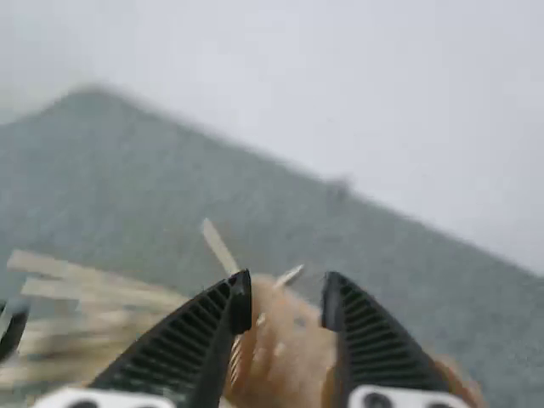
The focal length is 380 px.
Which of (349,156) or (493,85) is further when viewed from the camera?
(349,156)

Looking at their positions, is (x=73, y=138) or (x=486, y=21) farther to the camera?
(x=73, y=138)

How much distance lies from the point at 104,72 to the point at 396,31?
453mm

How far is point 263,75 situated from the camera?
1.634 feet

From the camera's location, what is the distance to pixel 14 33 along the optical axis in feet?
2.11

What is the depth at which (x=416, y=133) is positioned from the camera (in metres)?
0.45

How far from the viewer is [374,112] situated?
0.46 m

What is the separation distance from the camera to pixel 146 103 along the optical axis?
0.58 metres

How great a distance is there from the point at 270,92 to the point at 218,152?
0.11 metres

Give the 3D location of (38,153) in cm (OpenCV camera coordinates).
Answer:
(-30.0, -6.1, 50.7)

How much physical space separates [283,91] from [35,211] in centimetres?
33.0

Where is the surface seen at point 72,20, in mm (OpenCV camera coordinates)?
(-291, -267, 577)

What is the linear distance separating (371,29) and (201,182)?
0.857 ft

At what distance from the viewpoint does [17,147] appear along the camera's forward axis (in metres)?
0.51

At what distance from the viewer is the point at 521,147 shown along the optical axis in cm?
40.9

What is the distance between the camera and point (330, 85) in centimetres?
46.6

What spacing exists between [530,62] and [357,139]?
194 mm

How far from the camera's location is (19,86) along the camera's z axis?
71.0 cm

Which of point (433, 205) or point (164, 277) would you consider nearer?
point (164, 277)

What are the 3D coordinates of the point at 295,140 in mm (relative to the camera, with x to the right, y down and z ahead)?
(38, -83, 536)

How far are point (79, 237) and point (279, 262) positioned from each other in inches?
8.69
